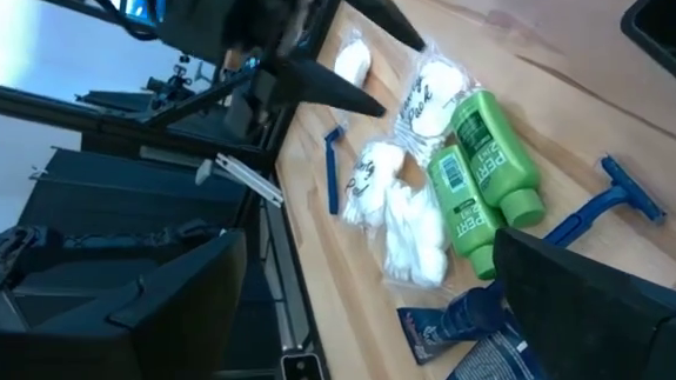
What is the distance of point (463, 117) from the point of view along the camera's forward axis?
272 millimetres

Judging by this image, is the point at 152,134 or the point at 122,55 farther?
the point at 122,55

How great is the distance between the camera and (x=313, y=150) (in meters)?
0.59

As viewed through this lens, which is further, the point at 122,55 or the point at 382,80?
the point at 122,55

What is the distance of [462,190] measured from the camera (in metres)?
0.26

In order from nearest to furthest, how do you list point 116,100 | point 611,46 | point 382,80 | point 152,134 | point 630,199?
point 630,199
point 611,46
point 382,80
point 152,134
point 116,100

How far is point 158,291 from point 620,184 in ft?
0.69

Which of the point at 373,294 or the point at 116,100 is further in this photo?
the point at 116,100

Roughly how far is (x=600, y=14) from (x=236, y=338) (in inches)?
106.78

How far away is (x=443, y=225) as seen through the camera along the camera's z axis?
285 millimetres

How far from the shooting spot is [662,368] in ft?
0.19

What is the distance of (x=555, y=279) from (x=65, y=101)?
71.6cm

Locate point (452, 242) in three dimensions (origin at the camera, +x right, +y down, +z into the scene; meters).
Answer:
(0.086, 0.040, 0.290)

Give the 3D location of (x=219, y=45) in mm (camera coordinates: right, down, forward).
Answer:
(-63, -77, 204)

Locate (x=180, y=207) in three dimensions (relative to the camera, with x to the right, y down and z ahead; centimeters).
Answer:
(-122.4, 13.6, 300.1)

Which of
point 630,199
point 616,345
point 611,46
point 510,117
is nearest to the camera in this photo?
point 616,345

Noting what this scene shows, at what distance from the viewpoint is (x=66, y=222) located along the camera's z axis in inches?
104.63

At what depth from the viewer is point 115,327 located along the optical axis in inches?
2.28

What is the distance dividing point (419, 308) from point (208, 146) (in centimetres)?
51.9

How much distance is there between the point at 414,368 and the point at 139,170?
3.38 m

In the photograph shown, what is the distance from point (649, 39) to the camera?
0.15m

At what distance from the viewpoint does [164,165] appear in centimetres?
330.5
